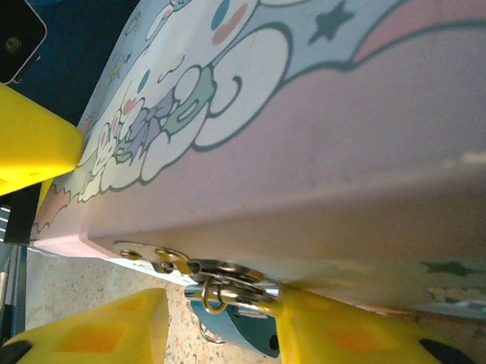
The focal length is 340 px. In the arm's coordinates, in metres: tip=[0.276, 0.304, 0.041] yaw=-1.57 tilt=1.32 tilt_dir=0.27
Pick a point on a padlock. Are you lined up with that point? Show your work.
Padlock: pixel (231, 297)
Spot straight below the gripper: (236, 310)
Gap right in the picture ~ 0.011 m
Gap up in the picture ~ -0.003 m
Picture right, in the arm's axes = (cos(yaw), sin(yaw)) = (cos(-1.57), sin(-1.57)) = (0.001, -1.000)
Picture up, in the arm's axes = (-sin(yaw), cos(yaw)) = (1.000, 0.001)
Move = gap right * picture right + gap up * picture up = 0.011 * (0.001, -1.000) + (-0.003) * (1.000, 0.001) = (-0.003, -0.011) m
Target = tip + move = (0.276, 0.304) + (-0.003, -0.011) = (0.273, 0.293) m
Distance to move = sqrt((-0.003)**2 + (-0.011)**2) = 0.011 m
Lined up (within 0.02 m)? 0.011 < 0.02, so yes
